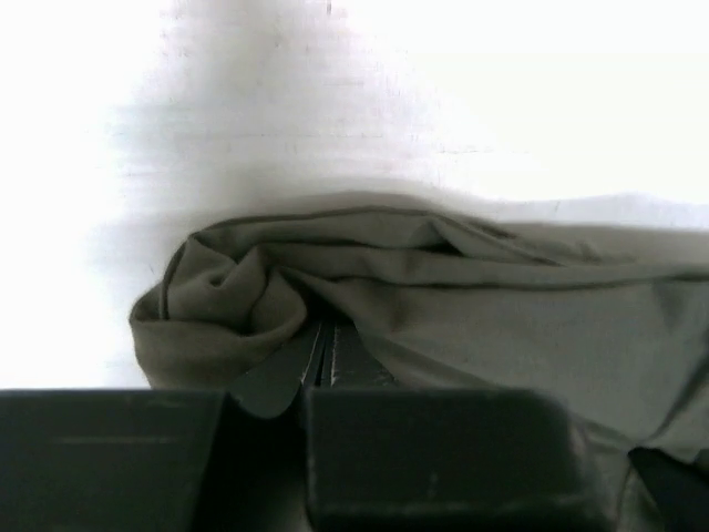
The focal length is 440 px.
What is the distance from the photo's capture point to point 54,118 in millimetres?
102

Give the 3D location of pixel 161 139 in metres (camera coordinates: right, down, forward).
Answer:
(-0.047, -0.033, 0.109)

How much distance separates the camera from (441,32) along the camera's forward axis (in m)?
0.106

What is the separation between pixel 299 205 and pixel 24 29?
72mm

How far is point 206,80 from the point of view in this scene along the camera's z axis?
0.103 meters

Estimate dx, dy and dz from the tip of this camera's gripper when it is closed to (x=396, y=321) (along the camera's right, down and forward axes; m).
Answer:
(0.021, 0.000, -0.011)

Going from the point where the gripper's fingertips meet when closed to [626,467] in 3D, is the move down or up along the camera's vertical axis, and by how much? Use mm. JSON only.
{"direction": "down", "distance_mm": 73}

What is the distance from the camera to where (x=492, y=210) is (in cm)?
13.9

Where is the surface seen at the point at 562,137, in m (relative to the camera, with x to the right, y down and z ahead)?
(0.064, -0.039, 0.129)

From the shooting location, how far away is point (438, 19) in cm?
10.4

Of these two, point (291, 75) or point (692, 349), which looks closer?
point (291, 75)

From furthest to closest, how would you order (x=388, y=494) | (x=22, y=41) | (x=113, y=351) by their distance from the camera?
(x=113, y=351)
(x=22, y=41)
(x=388, y=494)

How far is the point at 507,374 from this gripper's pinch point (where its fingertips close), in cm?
6.7

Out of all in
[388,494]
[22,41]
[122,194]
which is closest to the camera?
[388,494]

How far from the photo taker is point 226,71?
4.03 inches

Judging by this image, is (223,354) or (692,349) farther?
(692,349)

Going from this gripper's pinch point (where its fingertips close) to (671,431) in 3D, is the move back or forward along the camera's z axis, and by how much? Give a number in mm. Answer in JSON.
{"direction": "forward", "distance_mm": 35}

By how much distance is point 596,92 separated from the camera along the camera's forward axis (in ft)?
0.400

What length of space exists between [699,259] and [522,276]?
8.3cm

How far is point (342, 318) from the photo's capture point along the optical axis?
13.2 cm

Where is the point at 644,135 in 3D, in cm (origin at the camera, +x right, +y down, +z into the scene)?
(9.2, -4.2, 13.3)

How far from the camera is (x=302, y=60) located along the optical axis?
104 mm

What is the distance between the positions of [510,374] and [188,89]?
13.7cm

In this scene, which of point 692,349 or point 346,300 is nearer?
point 346,300

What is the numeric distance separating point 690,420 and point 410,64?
0.189m

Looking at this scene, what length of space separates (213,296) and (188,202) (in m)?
0.027

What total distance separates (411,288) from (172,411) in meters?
0.112
